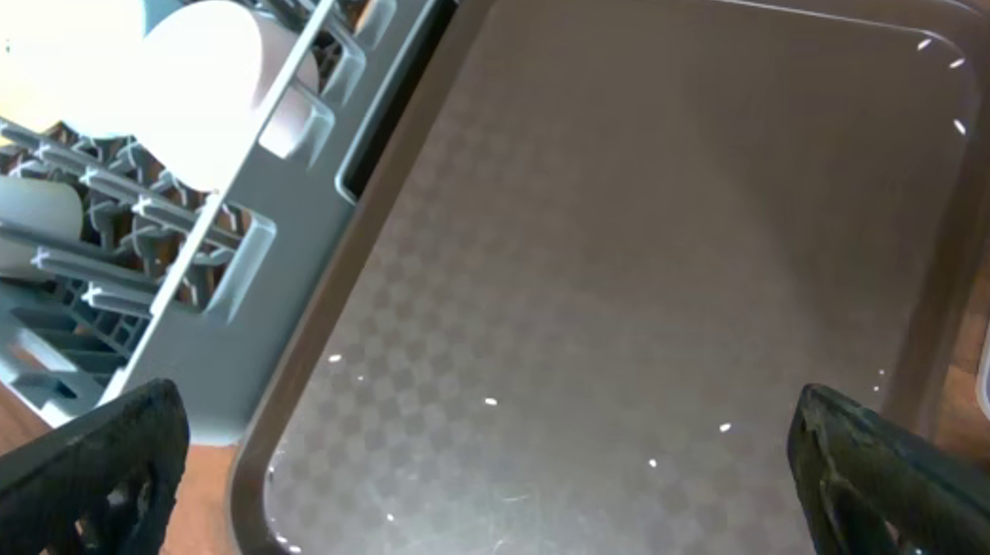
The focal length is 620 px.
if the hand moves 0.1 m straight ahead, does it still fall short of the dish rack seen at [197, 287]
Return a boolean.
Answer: true
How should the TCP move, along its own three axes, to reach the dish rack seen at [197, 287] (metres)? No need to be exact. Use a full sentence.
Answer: The gripper should go 0.15 m to the left, 0.10 m down and 0.20 m forward.
